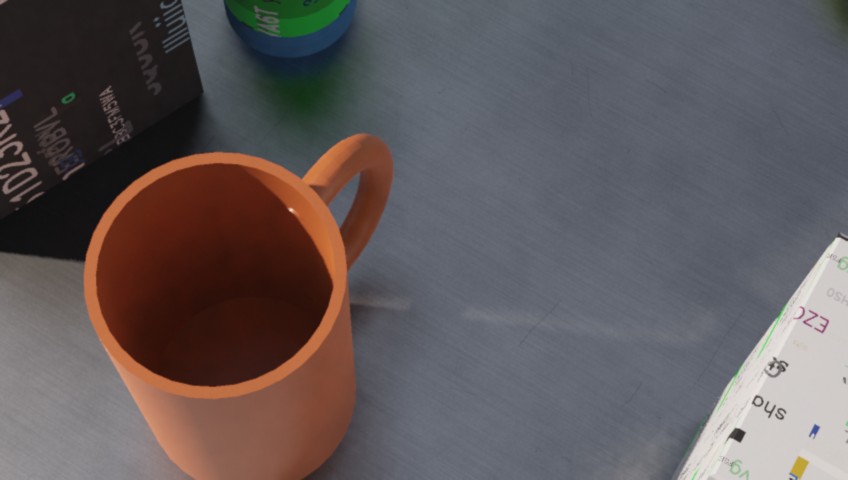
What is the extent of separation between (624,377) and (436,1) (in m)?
0.150

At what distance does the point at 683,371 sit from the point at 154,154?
0.625 ft

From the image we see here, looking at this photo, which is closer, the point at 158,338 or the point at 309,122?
the point at 158,338

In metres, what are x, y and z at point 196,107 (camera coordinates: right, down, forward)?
(-0.078, -0.045, 0.535)

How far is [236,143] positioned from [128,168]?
0.037 meters

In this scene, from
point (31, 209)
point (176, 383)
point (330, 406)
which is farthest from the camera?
point (31, 209)

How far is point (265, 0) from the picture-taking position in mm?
507

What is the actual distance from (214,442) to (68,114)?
0.415 feet

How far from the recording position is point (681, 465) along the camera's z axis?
47.4cm

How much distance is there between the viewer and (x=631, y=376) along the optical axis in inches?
19.83

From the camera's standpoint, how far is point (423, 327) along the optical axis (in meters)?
0.508

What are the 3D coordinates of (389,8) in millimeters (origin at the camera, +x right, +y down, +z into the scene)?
(-12, -82, 551)

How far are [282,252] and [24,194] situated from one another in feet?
0.347

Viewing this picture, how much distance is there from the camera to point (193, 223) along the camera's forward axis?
441 millimetres

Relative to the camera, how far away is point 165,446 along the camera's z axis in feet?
1.545

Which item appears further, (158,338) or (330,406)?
(158,338)

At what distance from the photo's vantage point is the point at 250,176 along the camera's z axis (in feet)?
1.357

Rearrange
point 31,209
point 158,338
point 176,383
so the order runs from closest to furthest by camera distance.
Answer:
point 176,383 < point 158,338 < point 31,209

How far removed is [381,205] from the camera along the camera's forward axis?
474mm

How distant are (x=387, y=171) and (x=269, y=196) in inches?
1.82

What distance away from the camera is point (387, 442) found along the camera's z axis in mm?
494

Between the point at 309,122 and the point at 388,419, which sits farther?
the point at 309,122

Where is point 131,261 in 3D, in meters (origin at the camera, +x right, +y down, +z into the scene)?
(-0.080, 0.006, 0.429)
